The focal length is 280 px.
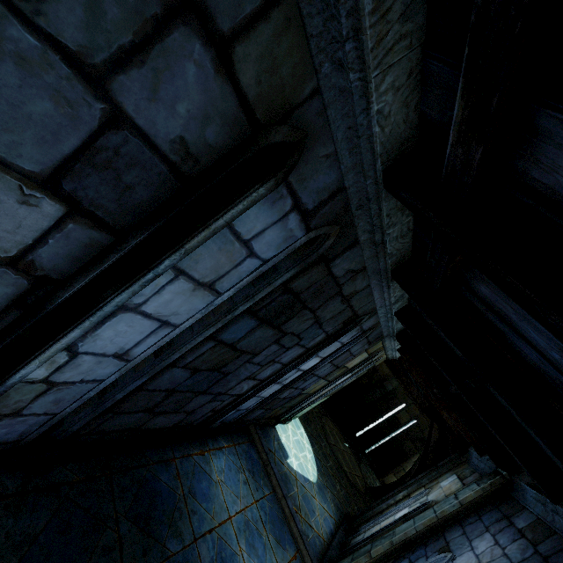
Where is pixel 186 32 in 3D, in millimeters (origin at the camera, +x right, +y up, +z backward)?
(-350, 915, -1033)

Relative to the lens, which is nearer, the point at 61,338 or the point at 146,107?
the point at 146,107

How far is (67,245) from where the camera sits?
141cm

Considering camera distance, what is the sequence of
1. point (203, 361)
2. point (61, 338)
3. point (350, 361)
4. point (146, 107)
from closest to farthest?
point (146, 107) → point (61, 338) → point (203, 361) → point (350, 361)

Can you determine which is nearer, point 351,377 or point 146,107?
point 146,107

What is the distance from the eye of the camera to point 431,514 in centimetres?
505

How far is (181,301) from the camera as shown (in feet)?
7.07

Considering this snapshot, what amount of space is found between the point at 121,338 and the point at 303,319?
6.75 feet

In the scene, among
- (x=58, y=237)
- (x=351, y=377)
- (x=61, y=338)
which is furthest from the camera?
(x=351, y=377)

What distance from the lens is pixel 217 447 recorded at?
17.6ft

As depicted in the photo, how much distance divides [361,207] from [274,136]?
109cm

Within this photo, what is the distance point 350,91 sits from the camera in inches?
56.5

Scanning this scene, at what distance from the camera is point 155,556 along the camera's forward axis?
324 centimetres

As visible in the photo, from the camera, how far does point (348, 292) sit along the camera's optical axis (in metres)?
3.59

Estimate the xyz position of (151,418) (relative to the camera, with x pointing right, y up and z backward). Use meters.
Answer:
(-1.66, -1.75, -3.61)

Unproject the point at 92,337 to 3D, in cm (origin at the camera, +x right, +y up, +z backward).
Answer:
(-133, -39, -198)

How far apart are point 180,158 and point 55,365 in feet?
5.79

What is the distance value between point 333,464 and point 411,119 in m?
11.8

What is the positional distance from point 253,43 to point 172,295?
5.11 feet

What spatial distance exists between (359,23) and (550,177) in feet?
3.43

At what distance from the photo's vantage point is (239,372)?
3863 mm

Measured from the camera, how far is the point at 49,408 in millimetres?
2396

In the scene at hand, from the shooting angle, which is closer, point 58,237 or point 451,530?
point 58,237
